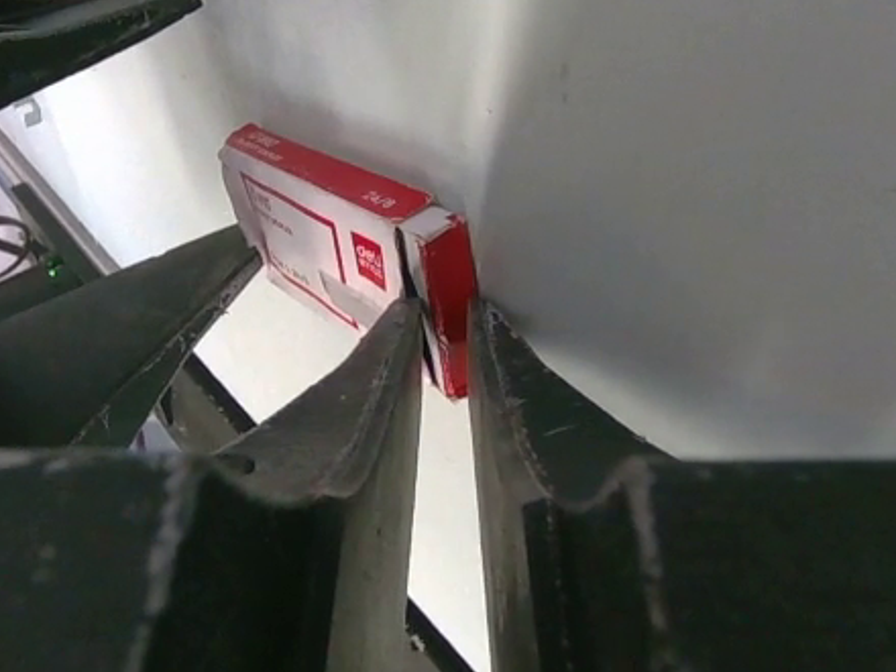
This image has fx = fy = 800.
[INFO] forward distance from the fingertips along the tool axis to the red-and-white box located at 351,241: 1.3 centimetres.
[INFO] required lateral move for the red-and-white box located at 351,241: Left.
